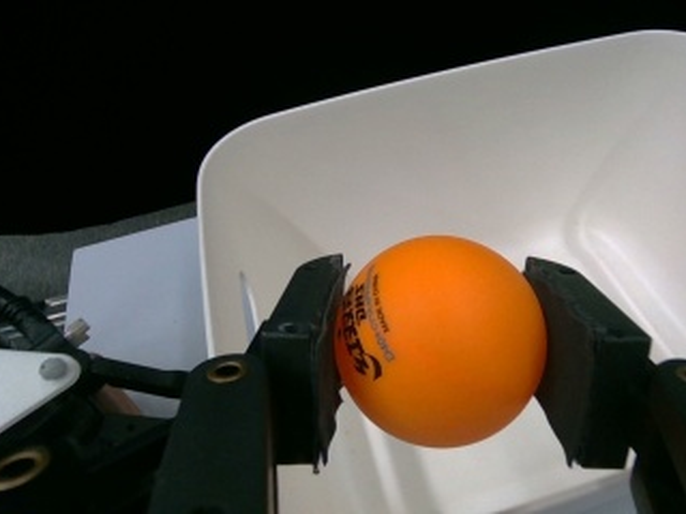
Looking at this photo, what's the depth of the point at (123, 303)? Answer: 35.1 centimetres
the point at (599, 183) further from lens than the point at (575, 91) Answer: Yes
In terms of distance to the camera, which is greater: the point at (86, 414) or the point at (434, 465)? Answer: The point at (434, 465)
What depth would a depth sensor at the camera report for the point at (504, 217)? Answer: 30.7 centimetres
